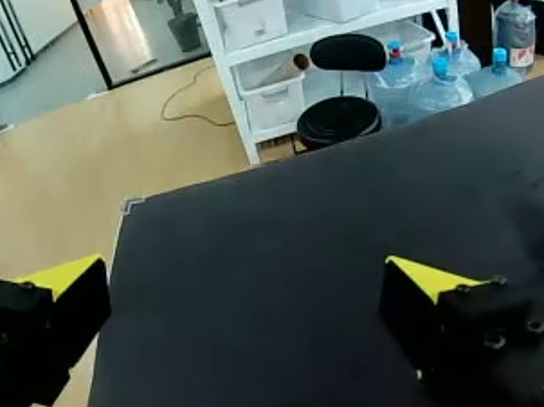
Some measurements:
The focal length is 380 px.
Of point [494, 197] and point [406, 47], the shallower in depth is point [494, 197].
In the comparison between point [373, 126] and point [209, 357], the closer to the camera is point [209, 357].
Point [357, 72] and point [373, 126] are 0.29 m apart.
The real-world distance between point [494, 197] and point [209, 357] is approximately 0.38 m.
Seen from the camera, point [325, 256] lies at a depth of 0.43 m.
